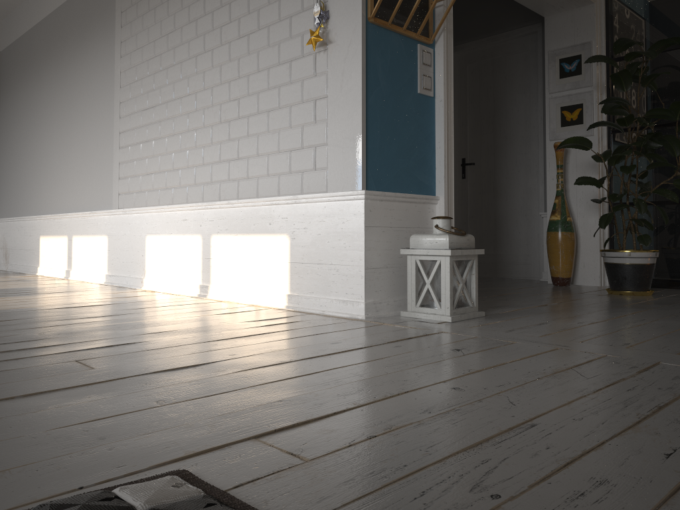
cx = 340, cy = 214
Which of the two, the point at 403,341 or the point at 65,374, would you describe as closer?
the point at 65,374

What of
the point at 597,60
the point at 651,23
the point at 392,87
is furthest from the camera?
the point at 651,23

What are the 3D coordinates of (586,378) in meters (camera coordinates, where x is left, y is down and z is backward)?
(-0.66, 0.44, -1.57)

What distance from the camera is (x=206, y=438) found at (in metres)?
1.09

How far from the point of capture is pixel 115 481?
912 mm

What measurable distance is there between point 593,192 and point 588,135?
447 mm

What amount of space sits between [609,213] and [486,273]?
6.23ft

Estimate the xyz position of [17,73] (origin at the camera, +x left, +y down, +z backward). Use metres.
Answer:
(3.63, -1.59, -6.62)

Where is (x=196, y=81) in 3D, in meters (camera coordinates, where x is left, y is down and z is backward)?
(0.92, -0.86, -3.79)

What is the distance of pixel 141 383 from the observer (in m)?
1.53

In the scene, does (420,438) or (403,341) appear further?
(403,341)

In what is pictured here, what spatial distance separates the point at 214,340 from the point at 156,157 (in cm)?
235

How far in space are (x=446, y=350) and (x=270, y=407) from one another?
84 cm

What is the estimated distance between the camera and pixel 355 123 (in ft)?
9.07

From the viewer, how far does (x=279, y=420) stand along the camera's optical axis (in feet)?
3.94

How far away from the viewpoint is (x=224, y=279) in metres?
3.56

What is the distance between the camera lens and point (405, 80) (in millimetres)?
2983

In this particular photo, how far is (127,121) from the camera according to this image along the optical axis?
4.51m

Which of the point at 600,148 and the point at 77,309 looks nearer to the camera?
the point at 77,309

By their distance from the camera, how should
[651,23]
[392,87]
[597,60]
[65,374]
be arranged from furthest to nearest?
[651,23] > [597,60] > [392,87] > [65,374]

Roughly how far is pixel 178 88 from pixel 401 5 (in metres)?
1.72

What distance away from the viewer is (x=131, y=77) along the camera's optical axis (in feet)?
14.7

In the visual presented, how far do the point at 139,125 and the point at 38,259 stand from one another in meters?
2.47
